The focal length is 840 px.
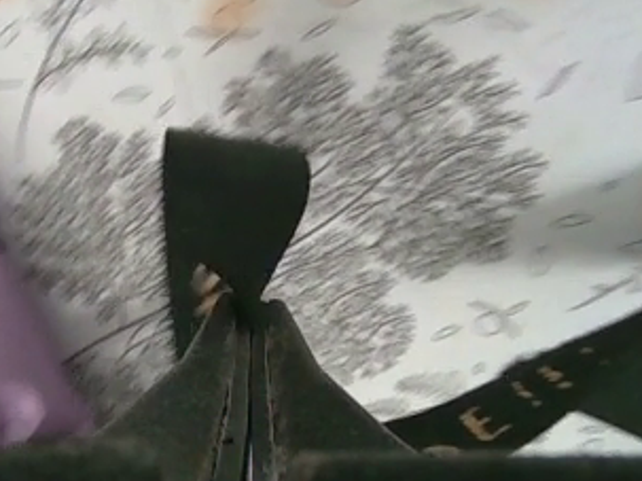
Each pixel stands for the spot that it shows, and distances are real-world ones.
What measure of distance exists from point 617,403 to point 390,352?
0.055m

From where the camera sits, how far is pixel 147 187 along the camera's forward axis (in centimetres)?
22.0

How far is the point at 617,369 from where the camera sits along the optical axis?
0.200m

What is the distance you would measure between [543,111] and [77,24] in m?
0.117

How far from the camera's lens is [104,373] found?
244 millimetres

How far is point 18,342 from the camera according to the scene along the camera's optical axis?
23.1 centimetres

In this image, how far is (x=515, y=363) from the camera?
0.682ft

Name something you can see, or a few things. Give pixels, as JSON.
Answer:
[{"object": "ribbon", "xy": [236, 208]}]

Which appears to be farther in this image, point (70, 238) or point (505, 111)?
point (70, 238)

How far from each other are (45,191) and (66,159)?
0.013 metres

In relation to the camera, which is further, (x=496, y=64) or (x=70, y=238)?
(x=70, y=238)

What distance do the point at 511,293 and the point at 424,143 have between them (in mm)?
42

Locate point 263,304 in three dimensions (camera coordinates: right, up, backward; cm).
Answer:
(-1.0, -1.1, -14.0)

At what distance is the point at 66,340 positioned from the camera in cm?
24.4

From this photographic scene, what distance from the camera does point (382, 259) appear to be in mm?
208

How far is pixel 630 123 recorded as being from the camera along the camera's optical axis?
0.183 metres

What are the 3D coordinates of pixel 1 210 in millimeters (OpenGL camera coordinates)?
(-93, 9, -235)

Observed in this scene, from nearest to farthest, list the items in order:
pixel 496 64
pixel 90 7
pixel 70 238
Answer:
pixel 496 64 < pixel 90 7 < pixel 70 238
